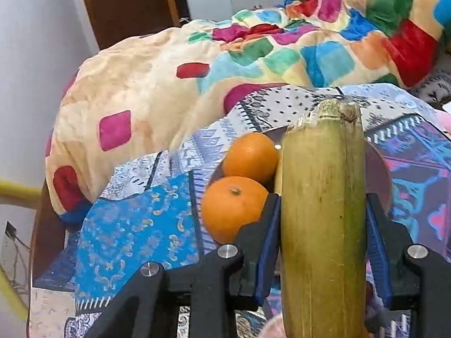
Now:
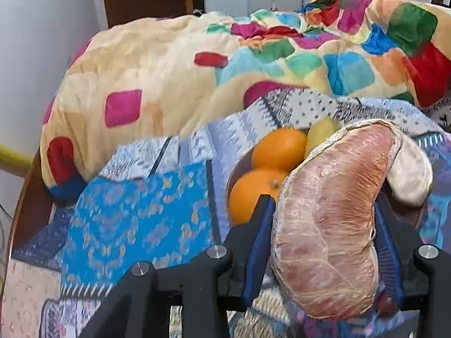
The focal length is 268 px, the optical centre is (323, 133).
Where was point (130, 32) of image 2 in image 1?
[114, 55]
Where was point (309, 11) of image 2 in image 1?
[289, 4]
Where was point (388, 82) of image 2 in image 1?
[369, 66]
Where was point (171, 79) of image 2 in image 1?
[156, 96]
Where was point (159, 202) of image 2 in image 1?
[150, 216]
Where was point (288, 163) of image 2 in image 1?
[254, 166]
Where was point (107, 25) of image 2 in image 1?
[98, 47]
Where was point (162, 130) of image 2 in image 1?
[153, 146]
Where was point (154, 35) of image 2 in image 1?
[137, 54]
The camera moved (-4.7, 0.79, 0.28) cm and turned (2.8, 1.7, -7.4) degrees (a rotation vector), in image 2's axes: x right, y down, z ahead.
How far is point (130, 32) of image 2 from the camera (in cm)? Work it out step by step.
In image 1: (114, 55)
Lens distortion: too large to triangulate
Depth by eye: about 57.5 cm
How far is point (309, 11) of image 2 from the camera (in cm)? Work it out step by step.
In image 1: (289, 4)
Lens distortion: too large to triangulate
Depth by eye: about 106.4 cm
